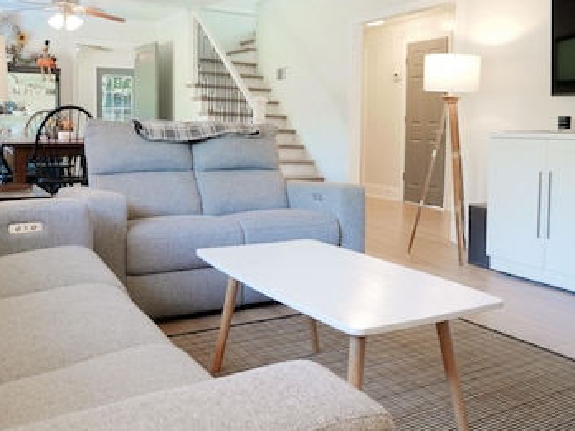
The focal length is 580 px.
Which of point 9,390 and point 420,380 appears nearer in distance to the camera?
point 9,390

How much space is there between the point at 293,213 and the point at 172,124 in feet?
2.92

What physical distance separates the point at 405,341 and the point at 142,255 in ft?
4.02

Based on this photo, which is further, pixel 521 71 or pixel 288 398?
pixel 521 71

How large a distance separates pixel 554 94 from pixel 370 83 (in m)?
4.12

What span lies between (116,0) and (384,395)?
622 centimetres

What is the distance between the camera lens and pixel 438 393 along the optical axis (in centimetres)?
204

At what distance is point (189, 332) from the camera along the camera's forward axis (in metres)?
2.66

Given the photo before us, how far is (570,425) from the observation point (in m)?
1.82

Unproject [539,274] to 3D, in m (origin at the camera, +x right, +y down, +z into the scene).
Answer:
(1.51, 0.35, 3.44)

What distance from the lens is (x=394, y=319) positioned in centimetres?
148

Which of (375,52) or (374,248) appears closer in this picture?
(374,248)

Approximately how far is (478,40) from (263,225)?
2529mm

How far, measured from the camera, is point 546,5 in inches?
149

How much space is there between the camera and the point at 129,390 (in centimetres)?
106

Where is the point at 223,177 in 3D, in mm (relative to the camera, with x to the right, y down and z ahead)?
(-362, -224, 3343)

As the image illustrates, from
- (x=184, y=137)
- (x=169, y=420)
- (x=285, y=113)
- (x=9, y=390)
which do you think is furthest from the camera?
(x=285, y=113)

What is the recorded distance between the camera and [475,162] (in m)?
4.49

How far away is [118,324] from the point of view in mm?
1408

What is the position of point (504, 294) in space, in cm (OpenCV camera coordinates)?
(122, 44, 324)

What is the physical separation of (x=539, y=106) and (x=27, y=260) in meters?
3.39

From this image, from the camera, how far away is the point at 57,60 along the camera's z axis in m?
8.02

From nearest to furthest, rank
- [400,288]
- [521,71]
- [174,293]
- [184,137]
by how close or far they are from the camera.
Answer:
[400,288]
[174,293]
[184,137]
[521,71]
